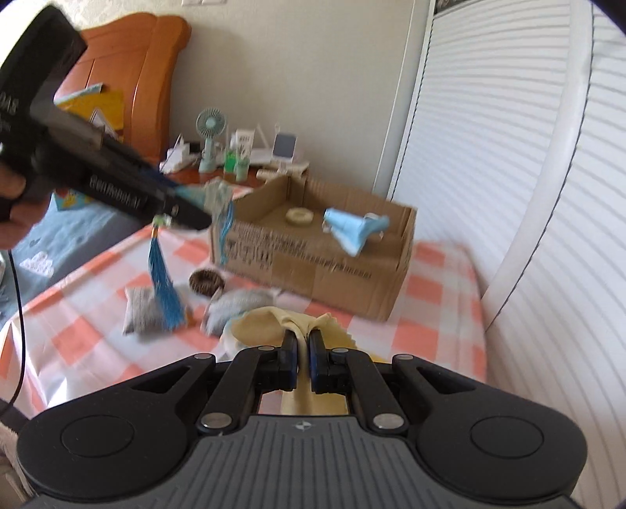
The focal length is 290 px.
How far away from the viewer does point (437, 293) sit? In camera coordinates, point (437, 293) has a depth of 412 mm.
Please determine whether point (415, 280) is closer to the camera than point (200, 390). Yes or no? no
Where along the depth axis is point (351, 217), counting from the camera? The camera sees point (351, 217) at a depth of 418 mm.
Give the depth of point (374, 168) relative to the camera. Point (374, 168) sits 1083 mm from the camera.
How far apart, point to point, are point (351, 217) and point (200, 390)? The actual distance between point (351, 217) and point (200, 390) is close to 375 mm.
Tell me the distance from the viewpoint to point (404, 283). The camera sees point (404, 283) at a depth of 422 mm.
How far does point (437, 293) sit from point (190, 316)? Point (437, 293) lies at a distance from point (190, 316) of about 346 mm.
